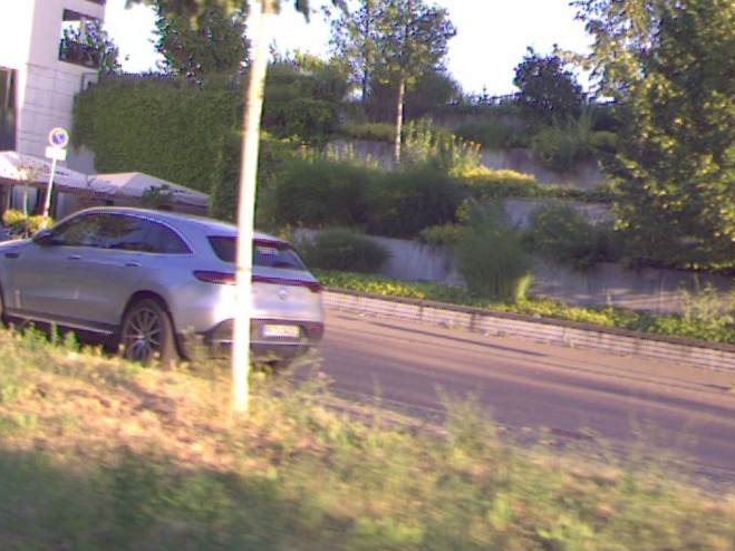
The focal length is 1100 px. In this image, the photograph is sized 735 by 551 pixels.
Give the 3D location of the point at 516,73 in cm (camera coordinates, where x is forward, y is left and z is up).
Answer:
(3100, -428, 554)

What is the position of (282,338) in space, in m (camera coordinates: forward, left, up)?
(11.59, 0.83, -0.63)

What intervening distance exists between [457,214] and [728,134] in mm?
8168

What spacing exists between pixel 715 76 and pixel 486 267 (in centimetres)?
644

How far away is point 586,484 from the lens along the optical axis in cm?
700

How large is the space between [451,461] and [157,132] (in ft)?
138

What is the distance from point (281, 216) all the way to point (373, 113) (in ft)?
31.6

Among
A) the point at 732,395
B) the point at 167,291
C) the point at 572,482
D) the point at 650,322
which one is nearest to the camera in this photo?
the point at 572,482

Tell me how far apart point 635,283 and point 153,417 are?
15663mm

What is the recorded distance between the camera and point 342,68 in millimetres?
35246

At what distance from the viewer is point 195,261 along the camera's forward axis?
37.8 feet

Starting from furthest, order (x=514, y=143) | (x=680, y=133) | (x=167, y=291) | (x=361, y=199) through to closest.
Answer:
(x=514, y=143), (x=361, y=199), (x=680, y=133), (x=167, y=291)

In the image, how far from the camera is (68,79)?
5194 centimetres

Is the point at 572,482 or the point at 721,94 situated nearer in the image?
the point at 572,482

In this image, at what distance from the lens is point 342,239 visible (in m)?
25.2

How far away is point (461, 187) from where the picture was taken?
1069 inches

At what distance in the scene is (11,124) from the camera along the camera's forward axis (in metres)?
54.9

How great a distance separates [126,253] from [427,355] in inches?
240

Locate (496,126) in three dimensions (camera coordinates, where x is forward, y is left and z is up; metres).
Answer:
(31.03, -3.70, 4.06)

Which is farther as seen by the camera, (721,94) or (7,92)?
(7,92)

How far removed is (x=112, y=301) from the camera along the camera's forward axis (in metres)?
12.0

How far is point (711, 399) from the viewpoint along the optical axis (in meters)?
14.5

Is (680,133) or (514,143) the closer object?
(680,133)
